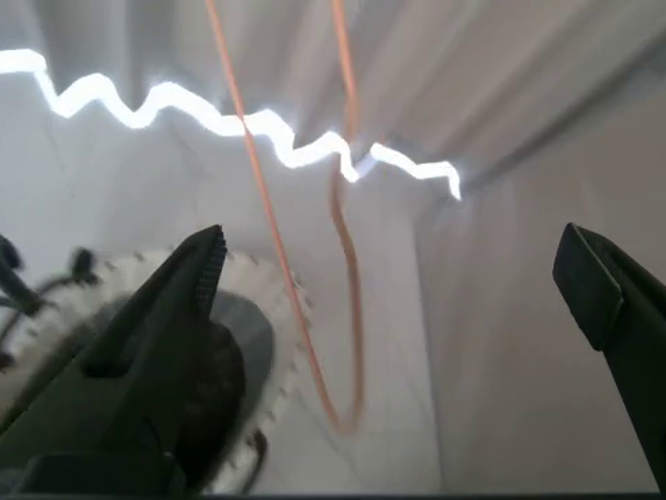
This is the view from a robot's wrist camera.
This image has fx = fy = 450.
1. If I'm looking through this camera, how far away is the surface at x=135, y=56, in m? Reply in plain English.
It's about 1.011 m away.
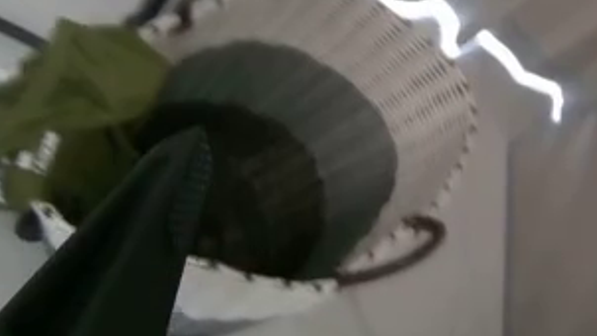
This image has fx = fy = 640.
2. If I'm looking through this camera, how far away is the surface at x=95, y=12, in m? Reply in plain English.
It's about 1.103 m away.
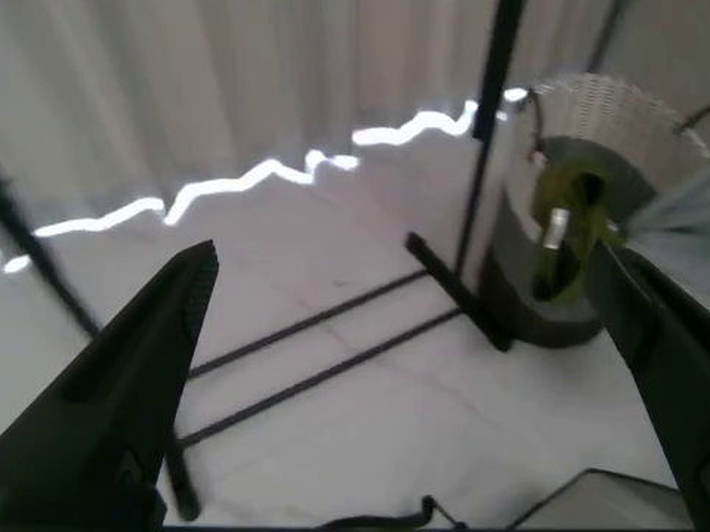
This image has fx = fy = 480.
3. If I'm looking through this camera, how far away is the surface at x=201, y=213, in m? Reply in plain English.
It's about 1.365 m away.
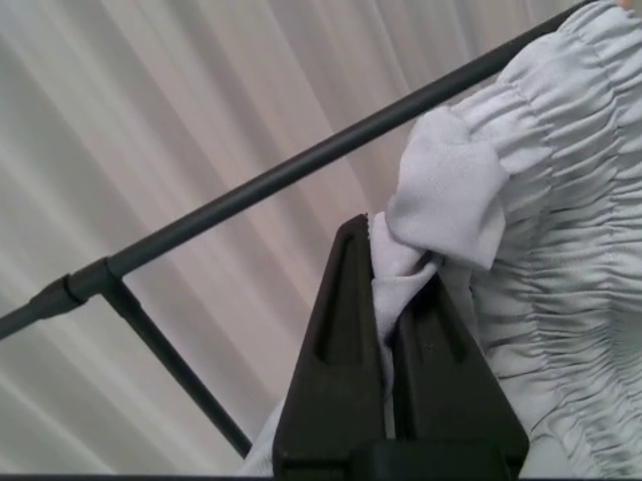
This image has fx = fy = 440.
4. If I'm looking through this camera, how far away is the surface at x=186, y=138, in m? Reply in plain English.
It's about 1.010 m away.
